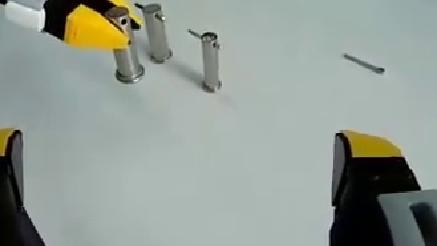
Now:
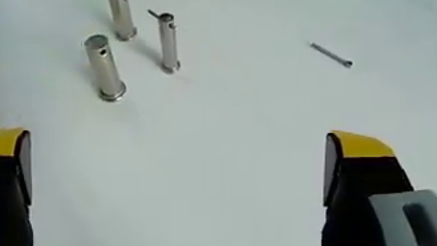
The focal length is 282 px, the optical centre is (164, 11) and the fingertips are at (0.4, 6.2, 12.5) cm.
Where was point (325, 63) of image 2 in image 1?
[357, 72]
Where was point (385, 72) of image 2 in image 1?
[413, 76]
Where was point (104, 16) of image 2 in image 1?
[139, 38]
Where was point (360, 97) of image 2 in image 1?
[392, 103]
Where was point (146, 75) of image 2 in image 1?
[186, 94]
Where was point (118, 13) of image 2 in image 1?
[153, 36]
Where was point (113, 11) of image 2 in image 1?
[148, 33]
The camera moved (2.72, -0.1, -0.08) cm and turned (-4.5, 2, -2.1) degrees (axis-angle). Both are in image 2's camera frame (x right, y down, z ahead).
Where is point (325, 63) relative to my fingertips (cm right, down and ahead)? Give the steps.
In image 1: (357, 72)
Lens distortion: too large to triangulate
Depth by eye ≈ 25.5 cm
Right of the camera ≈ 16.6 cm
Down from the camera ≈ 5.3 cm
From the fingertips = (right, down, depth) − fingertips = (16.6, 5.3, 25.5) − (0.4, 6.2, 12.5) = (16.2, -0.9, 13.0) cm
Would the fingertips close on that exact spot? no
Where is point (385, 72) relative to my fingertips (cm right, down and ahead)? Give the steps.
In image 1: (413, 76)
Lens distortion: too large to triangulate
Depth by eye ≈ 22.8 cm
Right of the camera ≈ 23.7 cm
Down from the camera ≈ 6.5 cm
From the fingertips = (right, down, depth) − fingertips = (23.7, 6.5, 22.8) − (0.4, 6.2, 12.5) = (23.3, 0.3, 10.3) cm
Would the fingertips close on that exact spot? no
